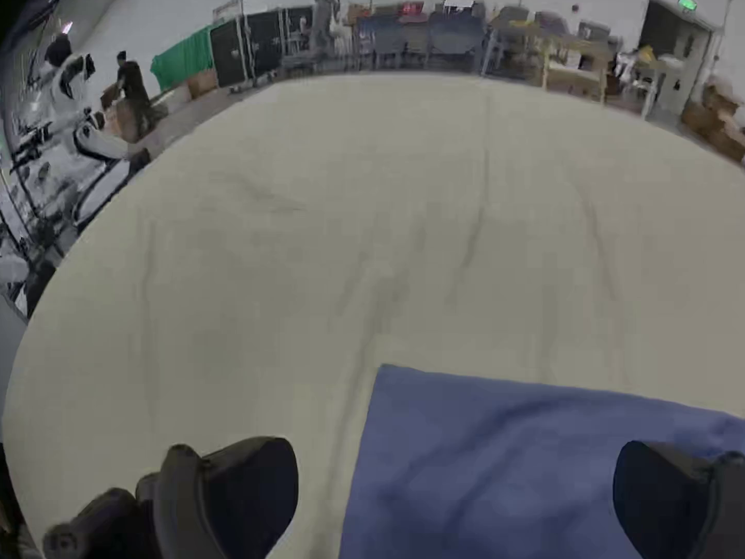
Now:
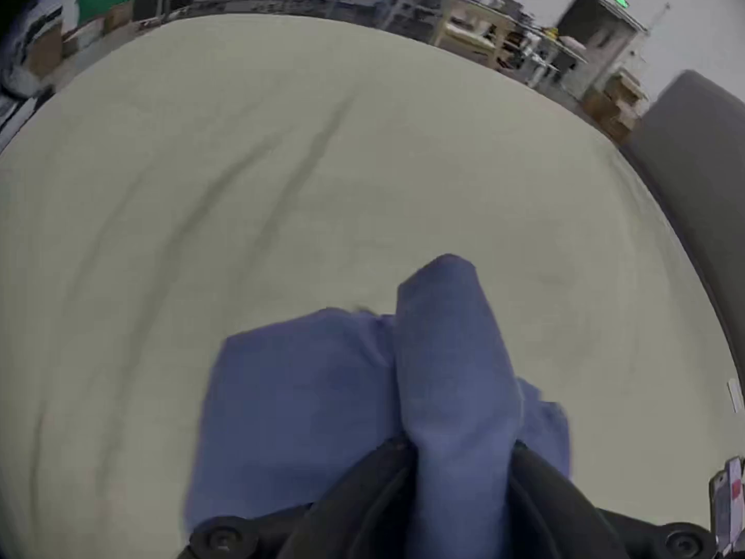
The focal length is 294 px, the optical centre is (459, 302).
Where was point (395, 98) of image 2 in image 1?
[628, 200]
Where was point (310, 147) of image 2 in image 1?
[609, 324]
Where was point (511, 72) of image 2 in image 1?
[615, 101]
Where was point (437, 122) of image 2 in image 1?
[682, 236]
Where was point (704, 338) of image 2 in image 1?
out of view
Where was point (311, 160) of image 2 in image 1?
[623, 354]
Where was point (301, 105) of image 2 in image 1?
[546, 229]
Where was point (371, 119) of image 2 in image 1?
[636, 250]
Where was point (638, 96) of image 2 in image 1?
[736, 104]
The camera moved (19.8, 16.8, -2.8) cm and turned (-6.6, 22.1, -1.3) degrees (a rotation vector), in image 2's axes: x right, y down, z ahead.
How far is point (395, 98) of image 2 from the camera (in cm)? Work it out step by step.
In image 1: (628, 200)
Lens distortion: too large to triangulate
Depth ≈ 41.5 cm
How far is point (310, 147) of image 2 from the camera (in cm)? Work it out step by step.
In image 1: (609, 324)
Lens distortion: too large to triangulate
Depth ≈ 27.7 cm
